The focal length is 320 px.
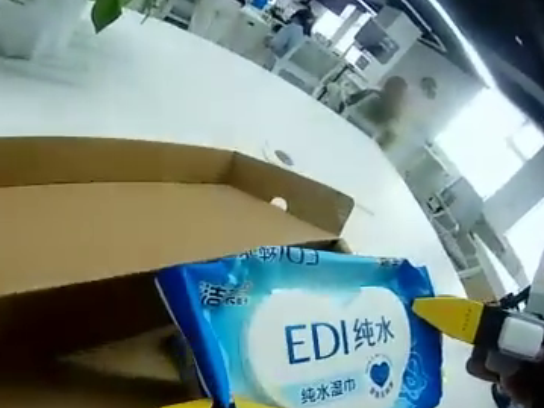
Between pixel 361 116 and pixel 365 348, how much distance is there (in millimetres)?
3020

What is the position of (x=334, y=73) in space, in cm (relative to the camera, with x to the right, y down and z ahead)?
(60.9, -123.2, 280.6)

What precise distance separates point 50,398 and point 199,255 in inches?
5.04

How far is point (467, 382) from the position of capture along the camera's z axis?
18.53 inches

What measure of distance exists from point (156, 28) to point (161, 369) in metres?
0.83

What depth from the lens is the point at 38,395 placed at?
12.4cm

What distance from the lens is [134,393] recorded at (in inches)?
6.46

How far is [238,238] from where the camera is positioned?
20.5 centimetres

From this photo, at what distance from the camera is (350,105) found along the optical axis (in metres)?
2.87

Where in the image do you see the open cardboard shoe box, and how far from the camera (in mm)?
(82, 267), 120 mm

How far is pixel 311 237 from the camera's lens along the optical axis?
0.25 meters

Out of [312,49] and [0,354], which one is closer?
[0,354]

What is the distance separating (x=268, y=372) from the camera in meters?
0.12

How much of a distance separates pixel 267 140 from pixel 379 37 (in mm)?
3307

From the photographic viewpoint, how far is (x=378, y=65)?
135.86 inches

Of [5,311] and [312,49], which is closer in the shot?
[5,311]

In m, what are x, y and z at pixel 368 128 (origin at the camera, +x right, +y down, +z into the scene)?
(0.958, -0.755, 2.986)

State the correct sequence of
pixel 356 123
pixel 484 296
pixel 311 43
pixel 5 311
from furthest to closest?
pixel 356 123 → pixel 311 43 → pixel 484 296 → pixel 5 311
